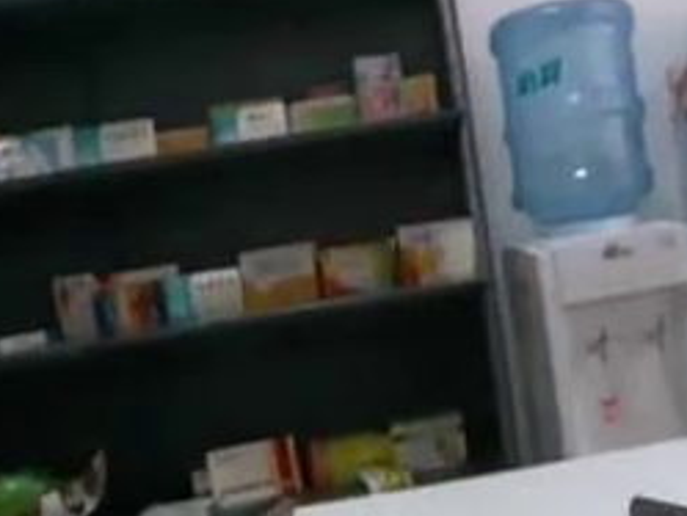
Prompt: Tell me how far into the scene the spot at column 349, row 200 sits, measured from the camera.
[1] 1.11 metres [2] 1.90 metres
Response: 2

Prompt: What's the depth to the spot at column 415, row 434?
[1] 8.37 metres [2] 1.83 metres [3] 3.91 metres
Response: 2

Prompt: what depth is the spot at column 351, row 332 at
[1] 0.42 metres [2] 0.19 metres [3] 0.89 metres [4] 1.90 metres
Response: 4

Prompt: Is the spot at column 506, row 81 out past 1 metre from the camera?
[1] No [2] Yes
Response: 2

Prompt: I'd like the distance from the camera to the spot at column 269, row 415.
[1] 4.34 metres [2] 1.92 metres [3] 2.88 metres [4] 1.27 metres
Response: 2

